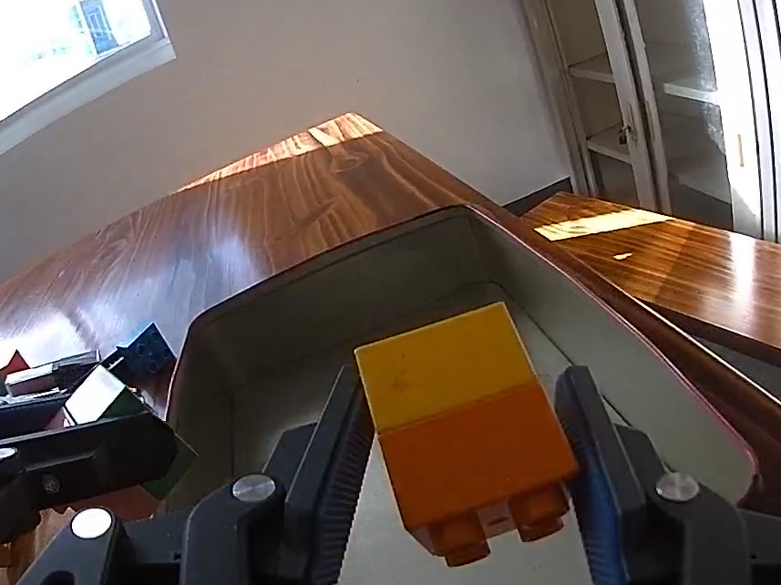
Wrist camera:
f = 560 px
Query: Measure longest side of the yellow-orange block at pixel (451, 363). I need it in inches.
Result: 1.2 inches end to end.
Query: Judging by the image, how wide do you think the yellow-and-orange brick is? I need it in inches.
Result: Close to 1.2 inches.
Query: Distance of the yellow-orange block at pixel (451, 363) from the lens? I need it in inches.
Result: 4.1 inches.
